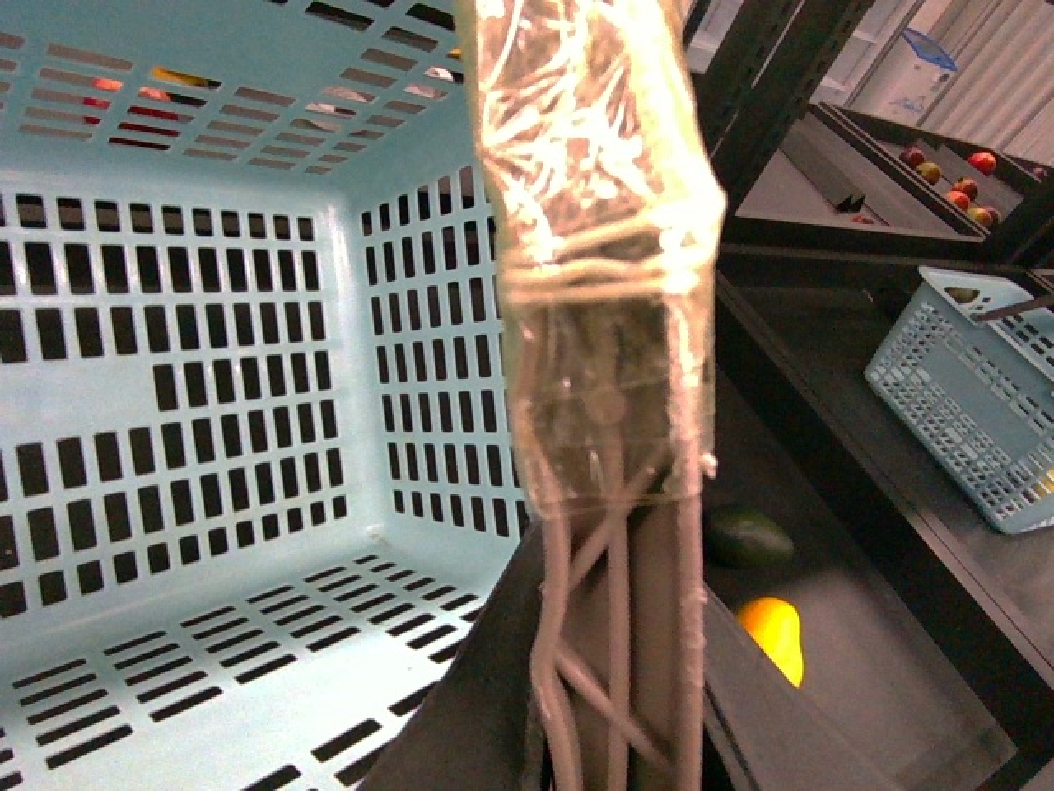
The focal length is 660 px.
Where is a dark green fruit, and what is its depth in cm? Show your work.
Position in the image: (750, 534)
Edge pixels: (750, 508), (750, 566)
Size in pixels = 566 - 508 = 58 px
Real size ≈ 5.9 cm
Depth = focal length * real size / size in pixels = 660 * 5.9 / 58 = 67.1 cm
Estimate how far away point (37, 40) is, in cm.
19.6
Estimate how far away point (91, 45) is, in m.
0.21
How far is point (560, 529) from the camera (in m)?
0.07
